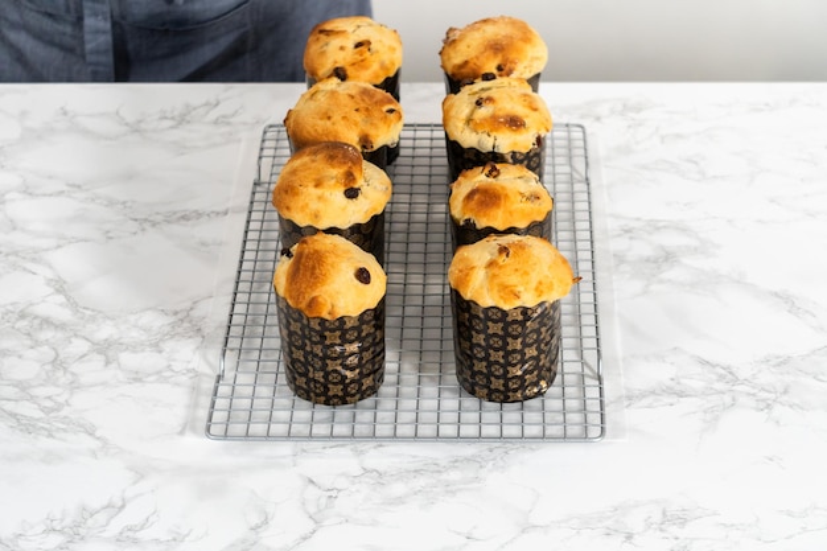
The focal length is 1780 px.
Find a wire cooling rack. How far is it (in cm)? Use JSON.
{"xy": [412, 319], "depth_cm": 125.1}
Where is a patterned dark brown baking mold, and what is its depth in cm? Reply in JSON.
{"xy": [333, 354], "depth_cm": 114.5}
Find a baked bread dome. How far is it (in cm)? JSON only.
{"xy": [510, 271], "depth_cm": 112.6}
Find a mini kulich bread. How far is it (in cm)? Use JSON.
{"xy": [330, 320], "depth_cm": 112.2}
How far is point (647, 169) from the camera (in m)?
1.40
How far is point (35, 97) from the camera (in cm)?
148.9
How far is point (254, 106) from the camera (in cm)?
147.8
